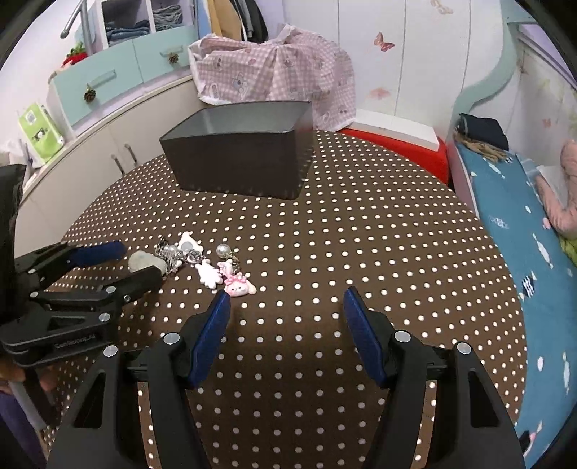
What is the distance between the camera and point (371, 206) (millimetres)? Estimated at 194 millimetres.
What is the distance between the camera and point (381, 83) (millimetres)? Estimated at 1043 millimetres.
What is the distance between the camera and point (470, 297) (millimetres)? Estimated at 125 millimetres.
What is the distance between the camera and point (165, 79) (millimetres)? Estimated at 730 millimetres.
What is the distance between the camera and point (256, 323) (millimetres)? Estimated at 136 millimetres.
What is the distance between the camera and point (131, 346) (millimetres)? Estimated at 126 millimetres.
